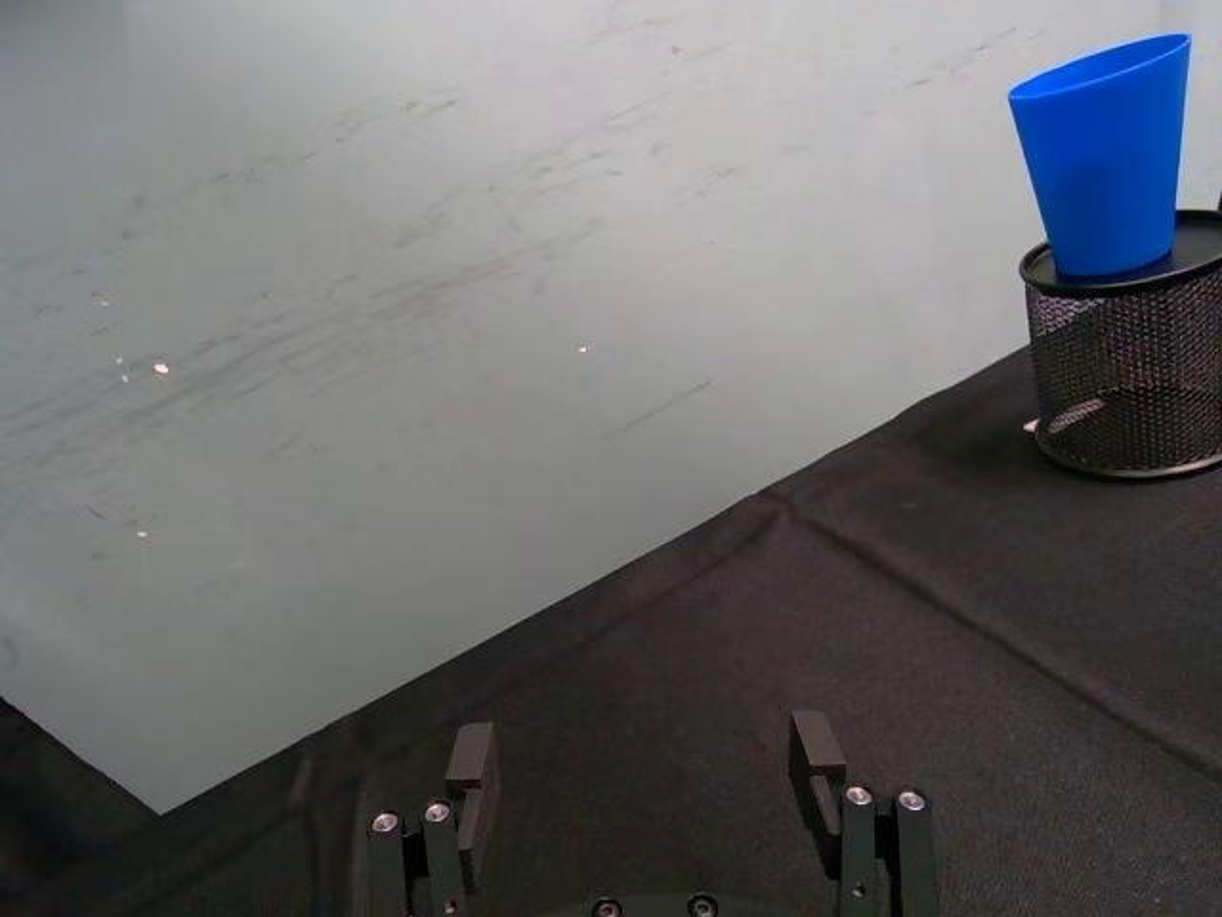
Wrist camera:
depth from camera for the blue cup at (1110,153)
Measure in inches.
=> I'd estimate 11.6in.
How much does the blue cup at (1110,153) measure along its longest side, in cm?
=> That's around 9.6cm.
